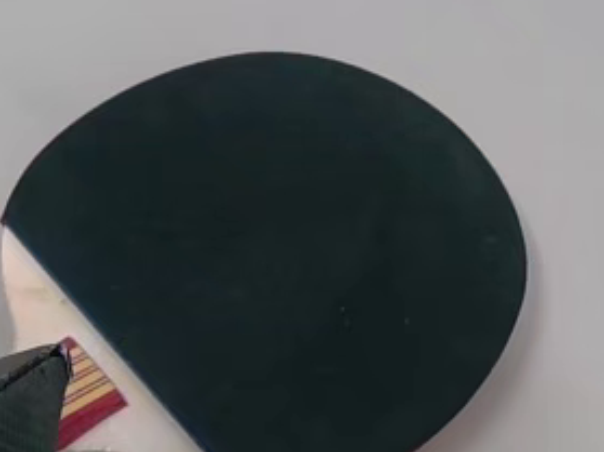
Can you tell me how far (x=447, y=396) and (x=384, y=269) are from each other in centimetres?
4.2

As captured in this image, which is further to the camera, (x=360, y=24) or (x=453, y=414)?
(x=360, y=24)

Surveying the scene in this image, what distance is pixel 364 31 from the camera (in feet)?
1.047

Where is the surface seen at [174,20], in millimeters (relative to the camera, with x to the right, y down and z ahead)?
(-45, -72, 308)

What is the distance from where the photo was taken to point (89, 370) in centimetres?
22.1

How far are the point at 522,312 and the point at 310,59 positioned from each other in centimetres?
10.9

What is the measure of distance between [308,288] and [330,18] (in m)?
0.120

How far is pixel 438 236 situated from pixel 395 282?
0.023m

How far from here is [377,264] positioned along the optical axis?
253 mm

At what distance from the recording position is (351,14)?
1.061 feet

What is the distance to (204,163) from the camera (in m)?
0.261

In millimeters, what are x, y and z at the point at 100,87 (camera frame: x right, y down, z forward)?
(-67, -46, 286)

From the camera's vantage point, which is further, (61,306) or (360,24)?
(360,24)

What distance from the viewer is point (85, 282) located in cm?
23.5

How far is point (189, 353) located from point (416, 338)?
64 millimetres

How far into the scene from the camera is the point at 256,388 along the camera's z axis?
0.226 meters

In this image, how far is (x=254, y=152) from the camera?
0.267 meters

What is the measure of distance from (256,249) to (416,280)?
4.8 centimetres

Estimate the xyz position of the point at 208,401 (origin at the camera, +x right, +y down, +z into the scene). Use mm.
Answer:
(-24, 46, 222)

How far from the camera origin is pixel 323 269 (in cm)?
24.9
